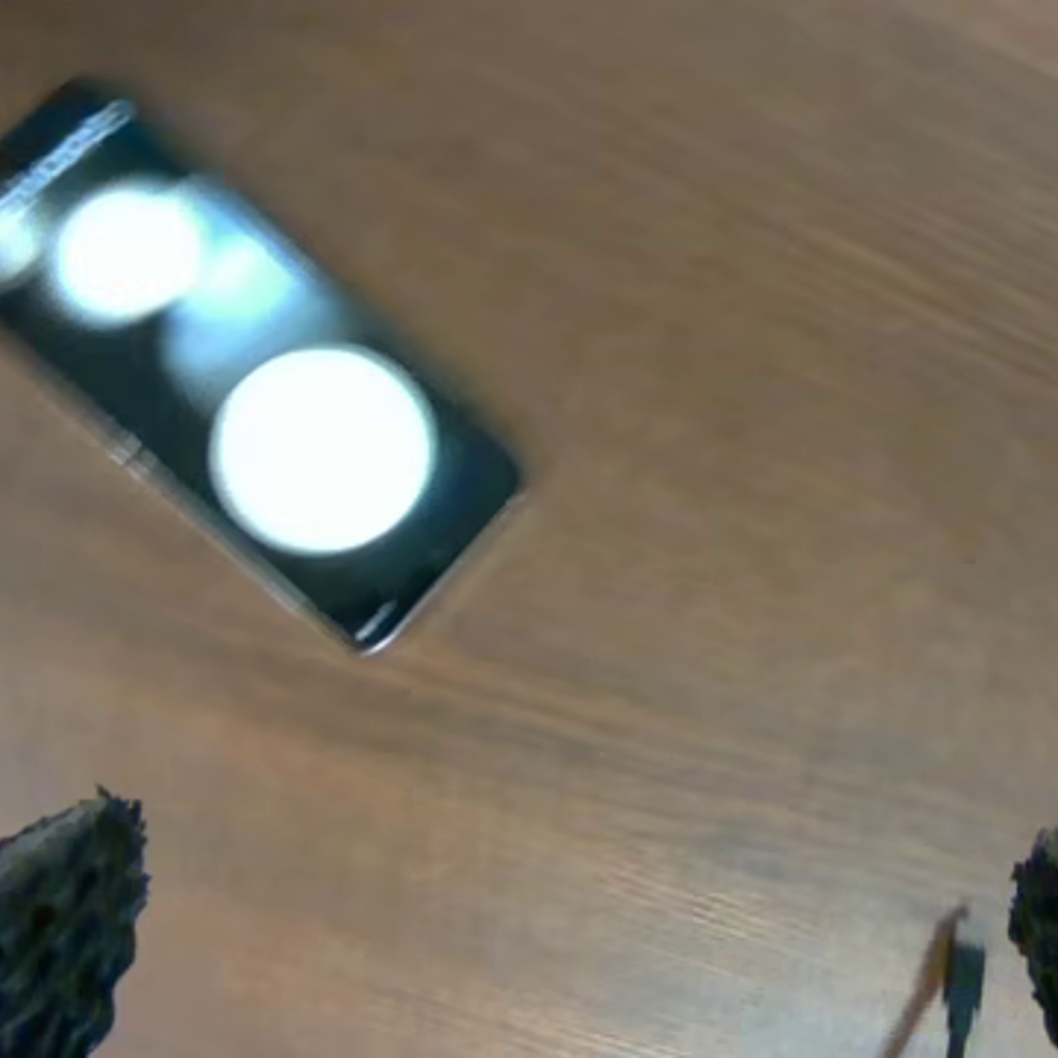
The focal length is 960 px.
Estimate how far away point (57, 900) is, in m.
0.080
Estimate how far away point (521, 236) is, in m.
0.282
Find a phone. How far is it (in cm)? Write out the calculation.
Location: (251, 383)
Edges: (126, 462), (305, 255)
Apparent size = sqrt((305 - 126)^2 + (462 - 255)^2) = 274 px
Physical size: about 7.4 cm
Depth = focal length * physical size / apparent size = 960 * 7.4 / 274 = 25.9 cm
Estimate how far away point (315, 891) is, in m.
0.258
